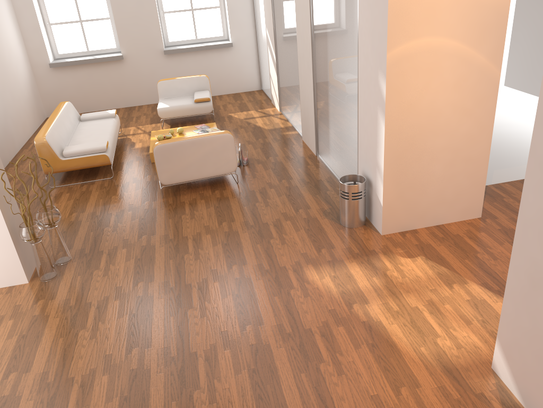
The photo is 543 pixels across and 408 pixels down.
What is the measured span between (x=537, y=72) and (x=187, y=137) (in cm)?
601

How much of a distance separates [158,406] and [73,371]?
72 centimetres

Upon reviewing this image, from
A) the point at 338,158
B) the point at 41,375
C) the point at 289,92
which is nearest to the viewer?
the point at 41,375

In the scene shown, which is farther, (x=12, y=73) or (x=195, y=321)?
(x=12, y=73)

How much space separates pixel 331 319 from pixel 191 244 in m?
1.67

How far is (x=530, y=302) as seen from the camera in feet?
7.90

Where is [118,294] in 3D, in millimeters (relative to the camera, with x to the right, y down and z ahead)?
(-1251, 735, 3844)

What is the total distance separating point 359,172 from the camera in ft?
15.2

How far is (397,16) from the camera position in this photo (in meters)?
3.49

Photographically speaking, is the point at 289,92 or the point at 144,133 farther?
the point at 144,133

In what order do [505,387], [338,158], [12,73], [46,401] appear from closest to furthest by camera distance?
[505,387] < [46,401] < [338,158] < [12,73]

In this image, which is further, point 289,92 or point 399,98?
point 289,92

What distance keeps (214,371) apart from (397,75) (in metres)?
2.57

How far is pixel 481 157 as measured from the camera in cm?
417

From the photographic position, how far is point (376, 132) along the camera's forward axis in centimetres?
405

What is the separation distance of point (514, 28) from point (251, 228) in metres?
6.43

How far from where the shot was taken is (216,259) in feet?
13.7

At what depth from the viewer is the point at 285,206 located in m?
4.99

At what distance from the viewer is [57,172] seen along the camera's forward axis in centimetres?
592

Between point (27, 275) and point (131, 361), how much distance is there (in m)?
1.57

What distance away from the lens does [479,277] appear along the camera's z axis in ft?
12.0

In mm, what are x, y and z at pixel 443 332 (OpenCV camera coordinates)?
(1151, 863, 3156)

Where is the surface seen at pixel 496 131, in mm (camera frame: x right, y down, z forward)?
(4262, -1374, 8924)
